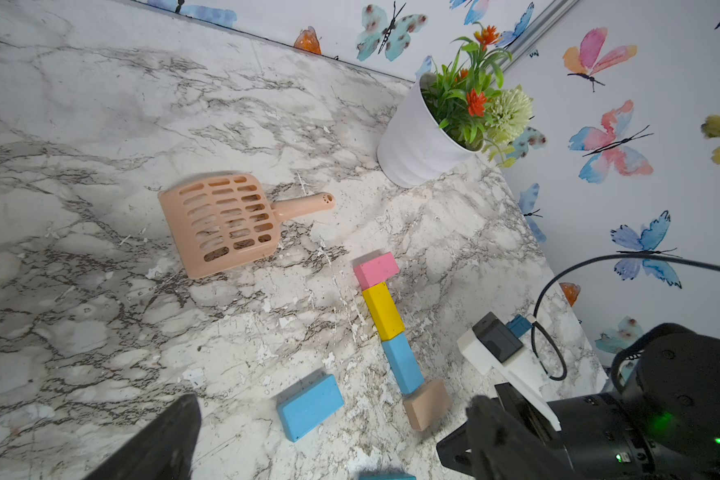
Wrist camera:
gripper to the tan wood block: go left or go right?
right

Still short of the tan wood block after the jaws advance 31 cm straight ahead?
no

